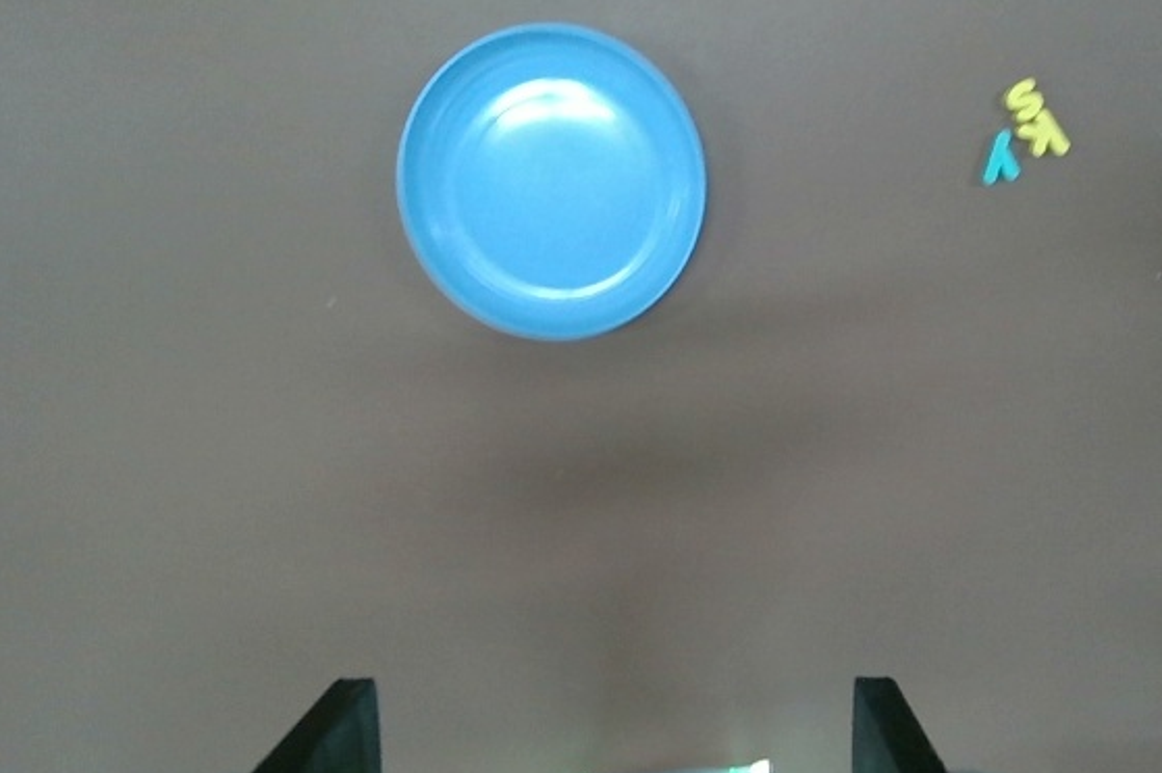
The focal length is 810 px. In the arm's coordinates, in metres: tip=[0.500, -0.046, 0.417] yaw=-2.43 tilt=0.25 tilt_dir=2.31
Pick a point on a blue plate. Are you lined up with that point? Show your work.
Blue plate: at (549, 175)
Going straight down, the gripper lands at: (649, 285)
Offset right in the picture ≈ -0.064 m
Offset up in the picture ≈ 0.073 m
Picture right, in the arm's axes = (cos(yaw), sin(yaw)) = (cos(-2.43), sin(-2.43)) = (-0.757, -0.653)
Picture up, in the arm's axes = (-sin(yaw), cos(yaw)) = (0.653, -0.757)
Move = offset right * picture right + offset up * picture up = -0.064 * (-0.757, -0.653) + 0.073 * (0.653, -0.757) = (0.096, -0.013) m
Target = tip + move = (0.500, -0.046) + (0.096, -0.013) = (0.596, -0.059) m
Length of the move = sqrt(0.096^2 + (-0.013)^2) = 0.097 m
Lined up (within 0.02 m)? 0.097 >= 0.02, so no
